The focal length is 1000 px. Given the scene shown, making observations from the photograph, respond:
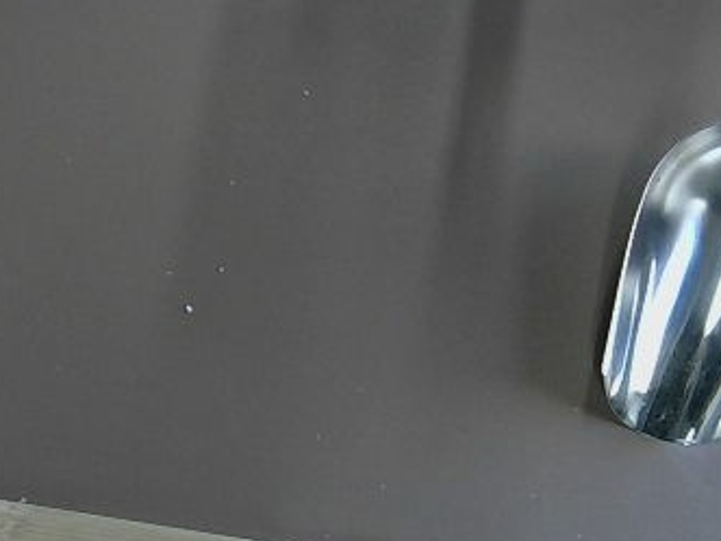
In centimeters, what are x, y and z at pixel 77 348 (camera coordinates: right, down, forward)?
(-12.9, 3.6, 45.6)

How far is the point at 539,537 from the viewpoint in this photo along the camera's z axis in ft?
1.444

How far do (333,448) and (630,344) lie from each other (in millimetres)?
140

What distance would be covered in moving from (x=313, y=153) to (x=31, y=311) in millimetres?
150

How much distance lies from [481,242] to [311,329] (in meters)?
0.090

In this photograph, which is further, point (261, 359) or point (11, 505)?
point (261, 359)

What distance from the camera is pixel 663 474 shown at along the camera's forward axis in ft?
1.474

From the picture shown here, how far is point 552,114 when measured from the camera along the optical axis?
0.491 m

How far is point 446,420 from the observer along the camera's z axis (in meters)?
0.452

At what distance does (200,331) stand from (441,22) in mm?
193

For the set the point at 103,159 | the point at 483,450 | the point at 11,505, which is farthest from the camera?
the point at 103,159

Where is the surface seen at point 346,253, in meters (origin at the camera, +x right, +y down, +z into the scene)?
(-0.007, -0.008, 0.471)

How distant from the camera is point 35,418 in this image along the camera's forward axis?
1.467 feet

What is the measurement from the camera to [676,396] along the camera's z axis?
442 millimetres

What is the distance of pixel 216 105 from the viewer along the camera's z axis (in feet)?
1.600

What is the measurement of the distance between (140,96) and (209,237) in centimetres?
7.8

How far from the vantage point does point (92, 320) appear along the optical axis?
45.9cm

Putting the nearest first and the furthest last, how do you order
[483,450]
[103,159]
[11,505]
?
[11,505]
[483,450]
[103,159]

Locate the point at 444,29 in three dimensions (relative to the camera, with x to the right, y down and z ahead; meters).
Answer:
(0.041, -0.118, 0.501)

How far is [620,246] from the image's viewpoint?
47.6cm

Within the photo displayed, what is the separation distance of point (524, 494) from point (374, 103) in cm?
19.8

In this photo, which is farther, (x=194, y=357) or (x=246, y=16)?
(x=246, y=16)

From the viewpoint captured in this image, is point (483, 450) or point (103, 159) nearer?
point (483, 450)
